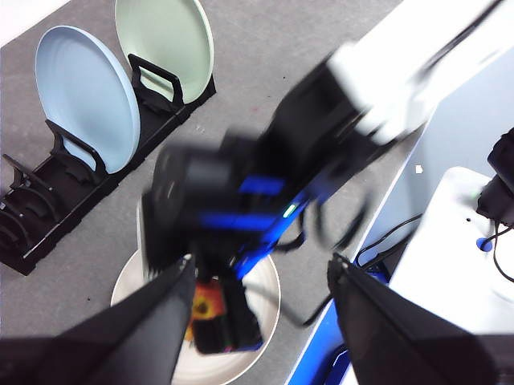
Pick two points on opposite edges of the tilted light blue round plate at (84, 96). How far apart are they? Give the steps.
Real size ~ 19.0 cm
Edges: (38, 45), (136, 143)
Apparent size = sqrt((136 - 38)**2 + (143 - 45)**2) = 139 px
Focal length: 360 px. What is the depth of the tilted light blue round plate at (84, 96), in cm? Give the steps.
Distance from the camera = focal length * real size / apparent size = 360 * 19.0 / 139 = 49.2 cm
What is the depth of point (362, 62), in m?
0.187
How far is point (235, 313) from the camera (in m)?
0.244
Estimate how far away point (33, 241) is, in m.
0.481
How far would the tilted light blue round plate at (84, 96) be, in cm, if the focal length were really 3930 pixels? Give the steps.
Distance from the camera = focal length * real size / apparent size = 3930 * 19.0 / 139 = 537.2 cm
